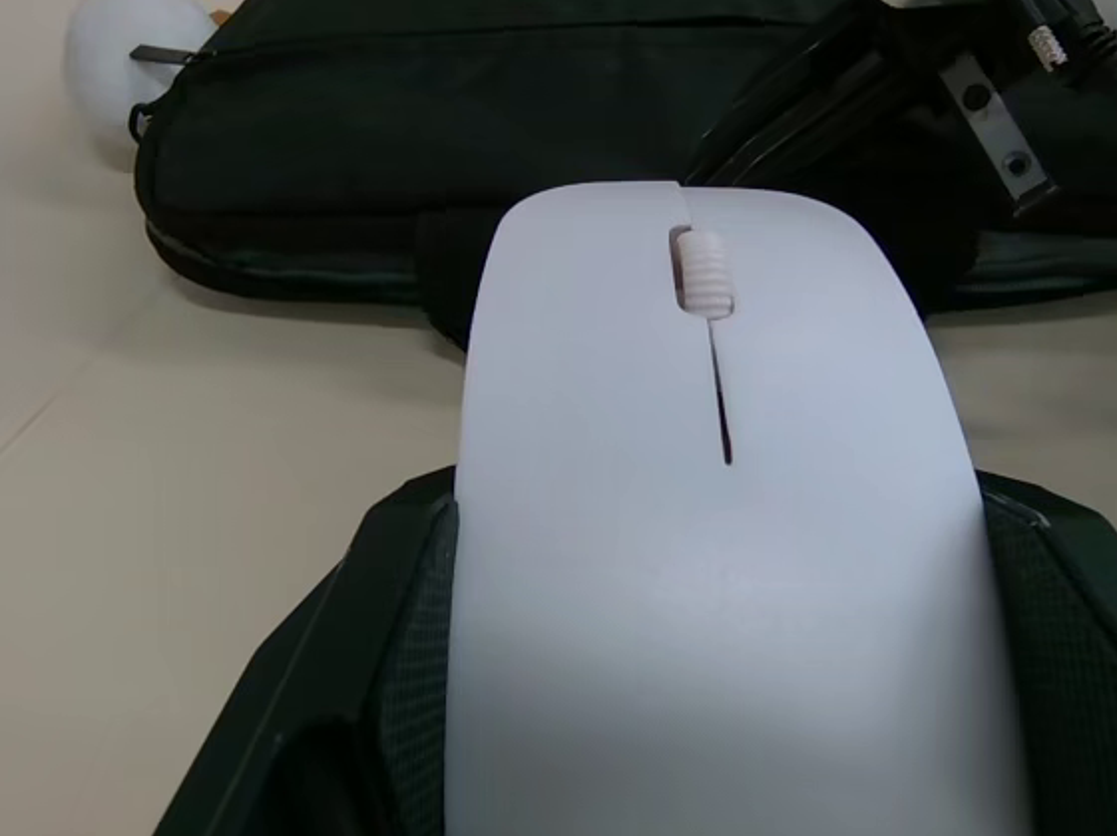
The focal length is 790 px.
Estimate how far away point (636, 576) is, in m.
0.073
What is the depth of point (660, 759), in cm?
6.7
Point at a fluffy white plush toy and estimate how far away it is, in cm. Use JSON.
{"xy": [126, 14], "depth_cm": 28.3}
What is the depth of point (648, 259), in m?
0.097
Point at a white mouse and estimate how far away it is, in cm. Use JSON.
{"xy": [727, 675], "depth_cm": 6.9}
